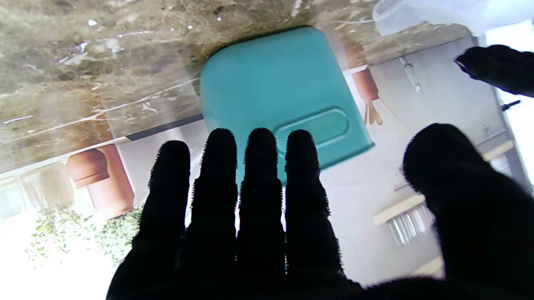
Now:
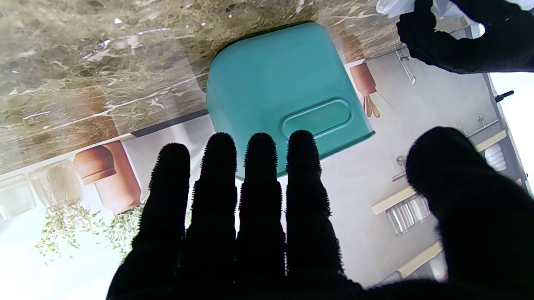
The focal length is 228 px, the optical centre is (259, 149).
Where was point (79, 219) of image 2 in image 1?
[70, 224]
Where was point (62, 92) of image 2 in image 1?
[42, 96]
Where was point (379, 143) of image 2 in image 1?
[381, 154]
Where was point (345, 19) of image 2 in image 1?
[346, 24]
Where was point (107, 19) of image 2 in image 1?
[80, 20]
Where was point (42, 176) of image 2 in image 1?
[34, 179]
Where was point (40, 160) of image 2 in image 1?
[31, 163]
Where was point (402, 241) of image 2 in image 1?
[404, 253]
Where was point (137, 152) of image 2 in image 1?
[131, 156]
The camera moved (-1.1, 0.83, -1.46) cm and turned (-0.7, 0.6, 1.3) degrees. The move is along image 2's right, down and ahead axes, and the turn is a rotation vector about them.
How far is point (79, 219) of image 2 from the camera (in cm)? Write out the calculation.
In image 1: (70, 224)
Lens distortion: small
Corrected for the turn = (70, 224) rotated by (0.7, -0.6, -1.3) degrees = (68, 226)
Disparity in x = 68 - 79 = -11 px
Pixels from centre = 68 - 259 = -191 px
Depth = (focal length × move right - pixels from centre × move ahead) / disparity = (228 × (-1.1) - (-191) × (-1.46)) / (-11) = (-250.8 - 278.86) / (-11) = -529.66 / (-11) = 48.2 cm
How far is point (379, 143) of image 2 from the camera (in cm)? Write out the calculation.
In image 1: (381, 154)
Lens distortion: small
Corrected for the turn = (381, 154) rotated by (0.7, -0.6, -1.3) degrees = (378, 148)
Disparity in y = 148 - 143 = 5 px, too small to triangulate
Depth by eye ≈ 71.7 cm
